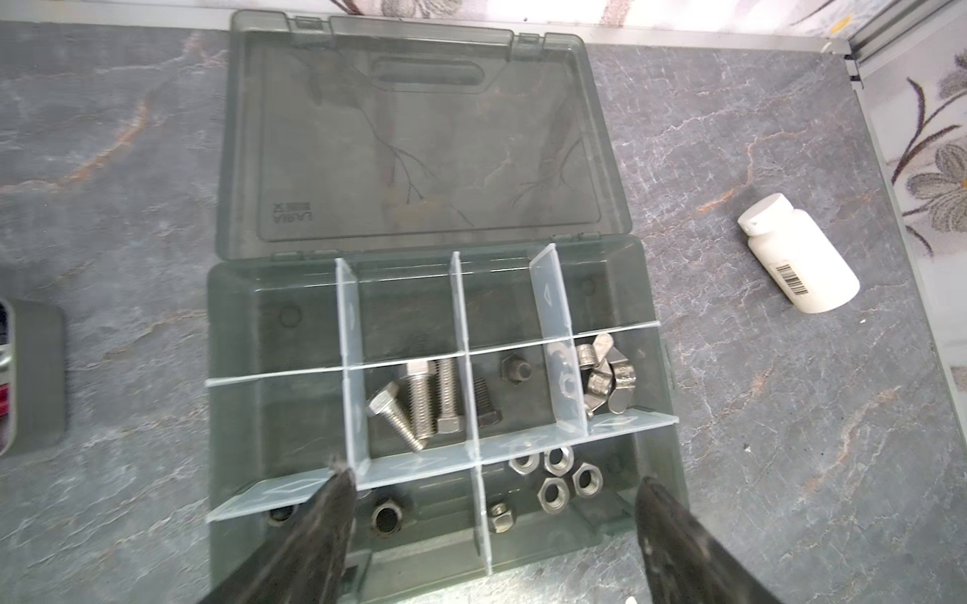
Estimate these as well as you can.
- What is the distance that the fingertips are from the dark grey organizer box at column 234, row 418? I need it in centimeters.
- roughly 20.4 cm
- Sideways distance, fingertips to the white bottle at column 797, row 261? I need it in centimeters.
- About 27.4 cm right, I think.
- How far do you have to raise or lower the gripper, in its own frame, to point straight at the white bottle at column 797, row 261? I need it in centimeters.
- For the arm to point straight at the white bottle at column 797, row 261, its up/down shift in the tool frame is 2.1 cm down.
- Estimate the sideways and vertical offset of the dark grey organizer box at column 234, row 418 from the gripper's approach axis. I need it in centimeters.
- The gripper should go 16.4 cm left and 7.3 cm down.
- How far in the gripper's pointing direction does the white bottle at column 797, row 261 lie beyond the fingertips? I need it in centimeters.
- Around 22.1 cm forward.
